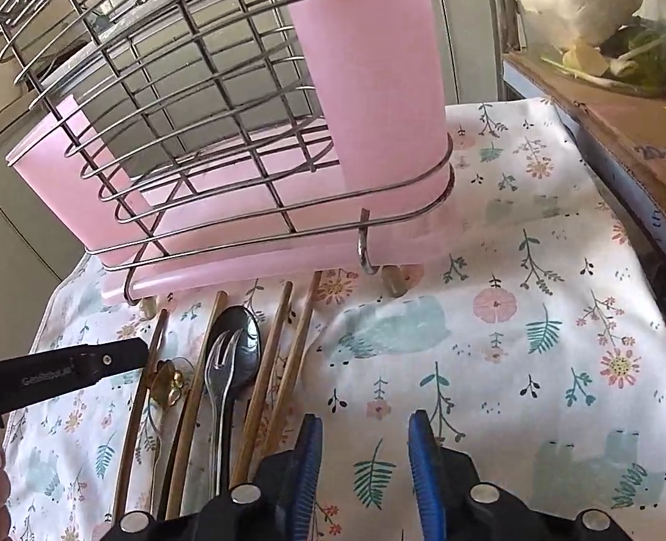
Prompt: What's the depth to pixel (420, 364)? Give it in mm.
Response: 173 mm

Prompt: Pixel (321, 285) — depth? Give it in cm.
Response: 22.8 cm

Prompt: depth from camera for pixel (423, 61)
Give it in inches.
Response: 5.2 in

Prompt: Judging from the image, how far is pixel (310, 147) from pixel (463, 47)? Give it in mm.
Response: 809 mm

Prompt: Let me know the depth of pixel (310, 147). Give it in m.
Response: 0.279 m

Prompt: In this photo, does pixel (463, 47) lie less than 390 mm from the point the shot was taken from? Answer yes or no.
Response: no

